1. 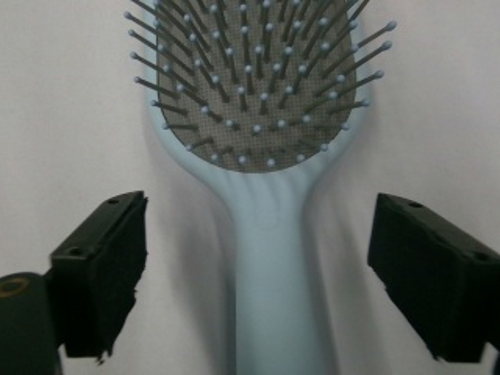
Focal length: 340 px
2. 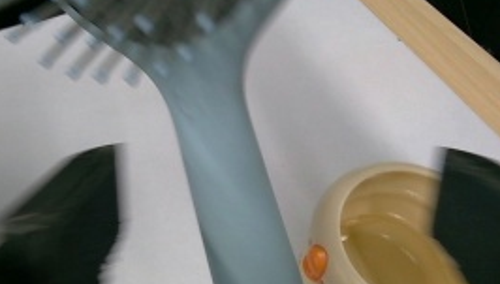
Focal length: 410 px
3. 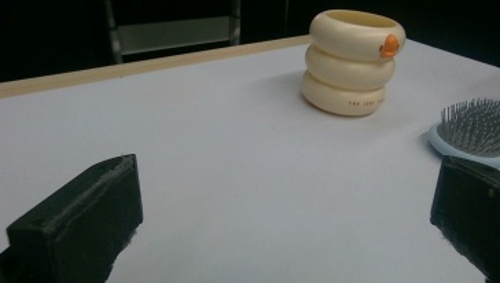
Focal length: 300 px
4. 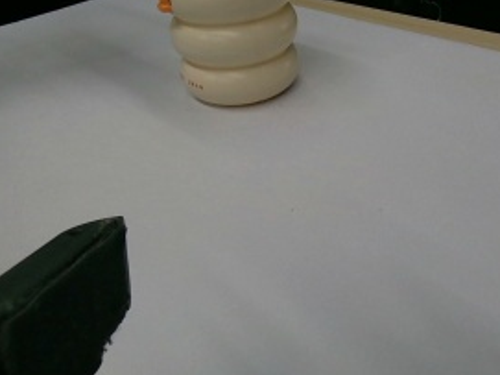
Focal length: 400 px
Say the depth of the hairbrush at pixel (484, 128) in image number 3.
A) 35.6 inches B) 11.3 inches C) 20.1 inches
B)
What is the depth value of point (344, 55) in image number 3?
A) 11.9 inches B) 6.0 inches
A)
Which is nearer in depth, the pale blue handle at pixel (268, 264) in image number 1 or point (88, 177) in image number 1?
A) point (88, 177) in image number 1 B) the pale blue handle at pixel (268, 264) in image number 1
B)
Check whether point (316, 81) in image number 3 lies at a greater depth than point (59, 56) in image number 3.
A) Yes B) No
B)
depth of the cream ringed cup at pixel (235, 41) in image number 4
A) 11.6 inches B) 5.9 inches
A)
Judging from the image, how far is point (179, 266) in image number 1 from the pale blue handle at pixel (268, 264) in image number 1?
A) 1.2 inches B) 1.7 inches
B)
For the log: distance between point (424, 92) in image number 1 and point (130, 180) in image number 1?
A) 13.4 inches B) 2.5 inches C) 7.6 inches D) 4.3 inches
D)
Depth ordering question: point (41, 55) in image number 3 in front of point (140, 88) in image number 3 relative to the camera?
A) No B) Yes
A)
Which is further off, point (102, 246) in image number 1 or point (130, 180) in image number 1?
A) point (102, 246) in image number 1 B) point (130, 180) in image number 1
B)
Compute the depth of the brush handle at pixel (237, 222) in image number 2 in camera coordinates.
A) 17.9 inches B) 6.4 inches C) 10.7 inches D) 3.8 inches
D)
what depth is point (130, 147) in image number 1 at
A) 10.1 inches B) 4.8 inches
B)
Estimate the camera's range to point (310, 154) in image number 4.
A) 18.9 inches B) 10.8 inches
B)
